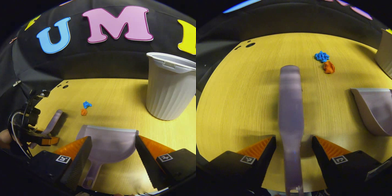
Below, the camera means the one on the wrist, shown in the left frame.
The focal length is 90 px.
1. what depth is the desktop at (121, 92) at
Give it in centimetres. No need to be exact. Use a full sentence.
Relative to the camera, the desktop at (121, 92) sits at a depth of 47 centimetres.
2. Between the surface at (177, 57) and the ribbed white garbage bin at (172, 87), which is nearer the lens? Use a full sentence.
Depth-wise, of the ribbed white garbage bin at (172, 87) and the surface at (177, 57), the nearer is the ribbed white garbage bin at (172, 87).
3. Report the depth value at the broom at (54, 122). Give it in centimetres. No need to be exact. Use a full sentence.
The broom at (54, 122) sits 34 centimetres from the camera.
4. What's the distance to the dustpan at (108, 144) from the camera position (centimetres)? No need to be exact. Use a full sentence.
From the lens, the dustpan at (108, 144) is about 25 centimetres away.
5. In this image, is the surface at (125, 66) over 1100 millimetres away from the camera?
No
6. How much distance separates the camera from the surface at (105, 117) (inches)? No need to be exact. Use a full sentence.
The range from the camera to the surface at (105, 117) is 14 inches.
